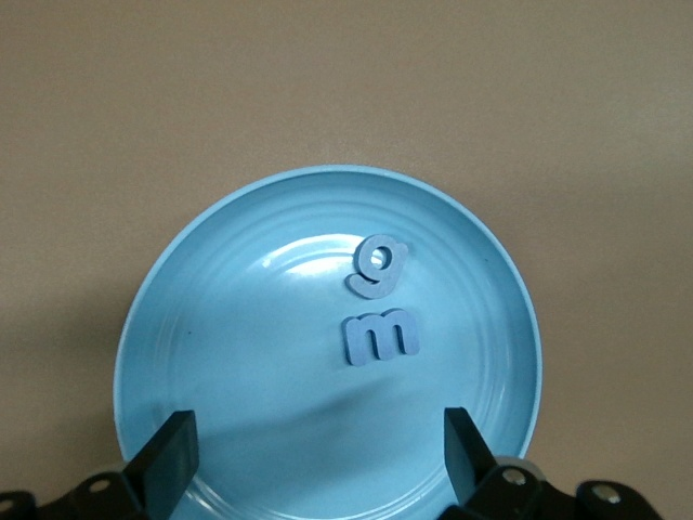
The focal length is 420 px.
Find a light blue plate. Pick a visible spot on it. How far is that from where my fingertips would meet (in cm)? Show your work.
Where the fingertips would meet: at (321, 414), depth ≈ 16.4 cm
Light blue plate: at (234, 340), depth ≈ 19.9 cm
Forward = object depth - fingertip depth = 19.9 - 16.4 = 3.5 cm
Right of the fingertips ≈ -4.3 cm
Down from the fingertips ≈ -2.2 cm
Total distance = √(forward² + right² + down²) = √(3.5² + (-4.3)² + (-2.2)²) = 6.0 cm
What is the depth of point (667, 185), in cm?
24.8
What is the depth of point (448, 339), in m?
0.218
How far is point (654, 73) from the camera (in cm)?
24.5
